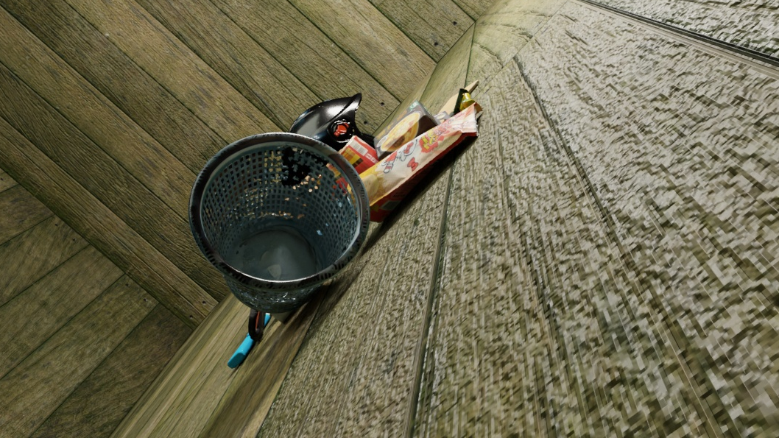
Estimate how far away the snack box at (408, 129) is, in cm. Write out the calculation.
Edge pixels: (378, 157), (451, 112)
Real size across the view ≈ 13.9 cm
Size in pixels = sqrt((451 - 378)^2 + (157 - 112)^2) = 86 px
Focal length ≈ 680 px
Depth = focal length * real size / size in pixels = 680 * 13.9 / 86 = 109.9 cm
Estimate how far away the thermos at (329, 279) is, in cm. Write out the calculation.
Edge pixels: (356, 200), (279, 322)
Real size across the view ≈ 22.5 cm
Size in pixels = sqrt((356 - 279)^2 + (322 - 200)^2) = 144 px
Depth = focal length * real size / size in pixels = 680 * 22.5 / 144 = 106.2 cm
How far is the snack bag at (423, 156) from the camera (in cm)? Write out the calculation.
Edge pixels: (369, 201), (474, 104)
Real size across the view ≈ 19.5 cm
Size in pixels = sqrt((474 - 369)^2 + (201 - 104)^2) = 143 px
Depth = focal length * real size / size in pixels = 680 * 19.5 / 143 = 92.7 cm
